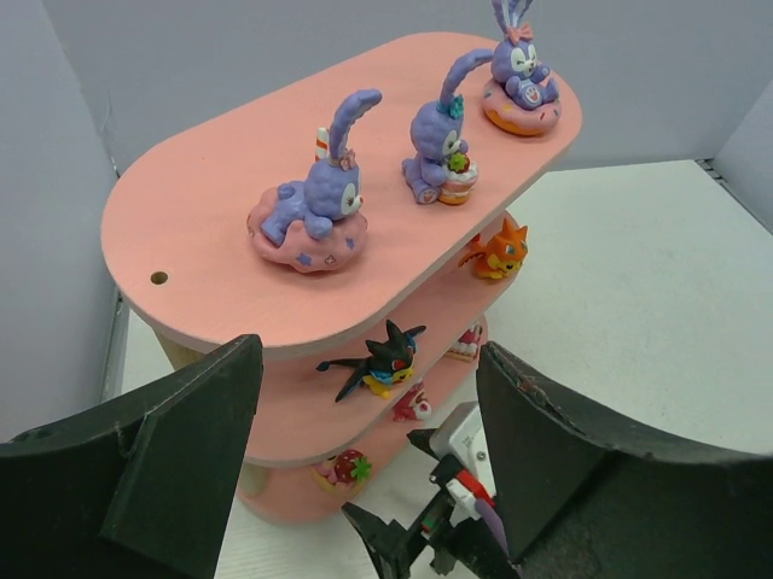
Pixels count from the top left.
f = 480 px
Q1. Which way to the bottom board located at (291, 497) from the tool tip, left or right?
A1. left

Q2. How far forward of the tool tip is the bottom board located at (291, 497), along the tool axis, in centimetres?
A2. 6.4 cm

Q3. For alignment with the shelf board located at (178, 208), is a left correction of the hand required? Yes or no?
A3. yes

Q4. Compute the distance along the gripper's forward axis from the finger tips to the shelf board located at (178, 208). Report lengths in centimetres.
A4. 12.3 cm

